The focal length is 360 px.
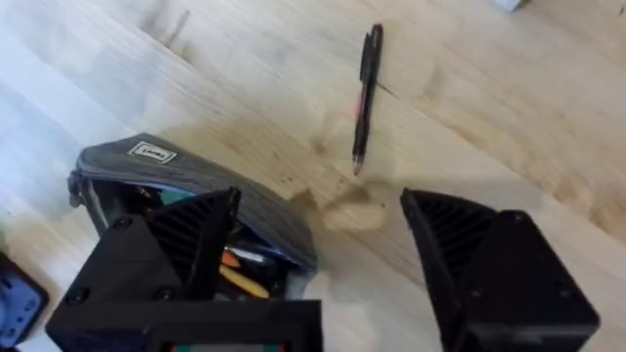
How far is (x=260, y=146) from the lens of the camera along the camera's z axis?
358 millimetres

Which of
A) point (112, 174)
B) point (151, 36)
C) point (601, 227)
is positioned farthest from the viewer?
point (151, 36)

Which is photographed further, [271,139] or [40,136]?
[40,136]

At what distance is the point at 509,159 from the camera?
0.33 m

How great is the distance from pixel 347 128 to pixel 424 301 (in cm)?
17.7

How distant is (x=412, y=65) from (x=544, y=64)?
0.12 metres

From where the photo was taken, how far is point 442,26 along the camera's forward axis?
13.41 inches

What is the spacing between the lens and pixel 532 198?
322 mm

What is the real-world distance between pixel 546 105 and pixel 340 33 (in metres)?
0.20

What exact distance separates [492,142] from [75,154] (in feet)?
1.40

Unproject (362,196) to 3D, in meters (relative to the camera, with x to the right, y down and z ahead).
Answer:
(0.043, 0.024, 0.342)

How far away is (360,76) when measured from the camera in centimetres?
34.7

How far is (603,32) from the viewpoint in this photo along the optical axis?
323 millimetres

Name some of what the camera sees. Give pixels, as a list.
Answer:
- bag [225,180]

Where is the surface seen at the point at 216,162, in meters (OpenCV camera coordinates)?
(-0.102, -0.008, 0.364)

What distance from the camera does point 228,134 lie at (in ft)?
1.19

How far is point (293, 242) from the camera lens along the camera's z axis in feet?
0.97
